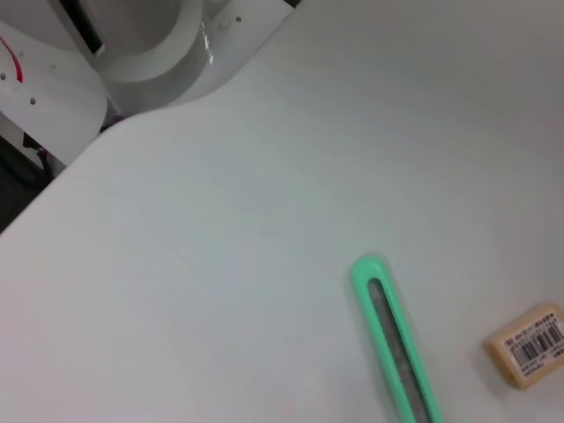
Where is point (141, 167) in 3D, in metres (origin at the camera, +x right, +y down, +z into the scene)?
(-0.063, -0.019, 0.231)

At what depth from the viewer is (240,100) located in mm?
240

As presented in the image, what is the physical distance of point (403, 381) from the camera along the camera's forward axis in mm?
215

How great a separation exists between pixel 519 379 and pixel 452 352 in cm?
2.7

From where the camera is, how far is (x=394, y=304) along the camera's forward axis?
0.719 ft

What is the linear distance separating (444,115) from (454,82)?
0.017 metres

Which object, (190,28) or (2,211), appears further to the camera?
(2,211)

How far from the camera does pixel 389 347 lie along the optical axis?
0.217 meters

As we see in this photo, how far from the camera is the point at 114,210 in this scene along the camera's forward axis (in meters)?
0.227

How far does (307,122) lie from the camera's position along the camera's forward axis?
0.240m

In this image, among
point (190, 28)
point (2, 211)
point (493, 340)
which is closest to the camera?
point (493, 340)

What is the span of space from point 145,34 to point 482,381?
0.554 meters

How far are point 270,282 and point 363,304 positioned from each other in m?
0.039

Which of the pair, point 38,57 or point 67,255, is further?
point 38,57

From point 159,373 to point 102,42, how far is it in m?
0.487

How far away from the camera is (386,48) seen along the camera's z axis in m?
0.250

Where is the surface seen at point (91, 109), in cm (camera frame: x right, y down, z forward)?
(-26.7, -14.0, 73.1)

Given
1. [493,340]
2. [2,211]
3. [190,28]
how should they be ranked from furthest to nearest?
[2,211] > [190,28] > [493,340]

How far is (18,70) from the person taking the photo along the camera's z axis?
0.736 meters

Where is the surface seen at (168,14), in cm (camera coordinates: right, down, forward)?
(-14.3, -23.9, 64.7)

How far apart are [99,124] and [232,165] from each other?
0.555 meters

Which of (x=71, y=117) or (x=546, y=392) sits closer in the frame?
(x=546, y=392)

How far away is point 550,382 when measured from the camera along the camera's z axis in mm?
224
